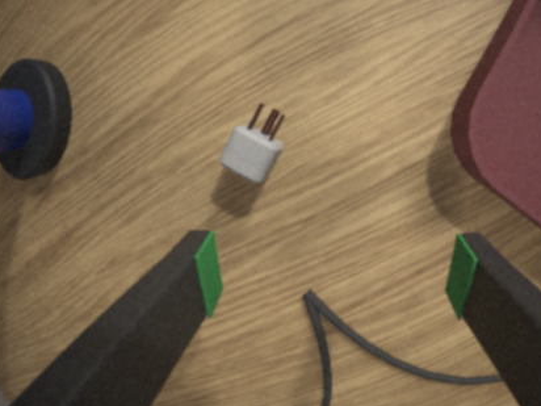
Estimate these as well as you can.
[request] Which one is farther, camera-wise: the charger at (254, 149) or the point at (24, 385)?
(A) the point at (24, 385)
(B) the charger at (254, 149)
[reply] (A) the point at (24, 385)
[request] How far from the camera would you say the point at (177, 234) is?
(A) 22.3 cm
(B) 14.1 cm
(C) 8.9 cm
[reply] (A) 22.3 cm
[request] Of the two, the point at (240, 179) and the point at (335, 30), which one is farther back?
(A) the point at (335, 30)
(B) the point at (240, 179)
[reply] (B) the point at (240, 179)
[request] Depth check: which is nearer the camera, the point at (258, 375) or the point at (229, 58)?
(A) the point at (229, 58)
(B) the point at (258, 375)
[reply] (A) the point at (229, 58)
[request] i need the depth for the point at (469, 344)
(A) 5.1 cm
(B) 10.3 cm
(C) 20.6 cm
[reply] (C) 20.6 cm
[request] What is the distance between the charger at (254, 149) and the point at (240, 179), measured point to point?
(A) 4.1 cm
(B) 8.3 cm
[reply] (A) 4.1 cm
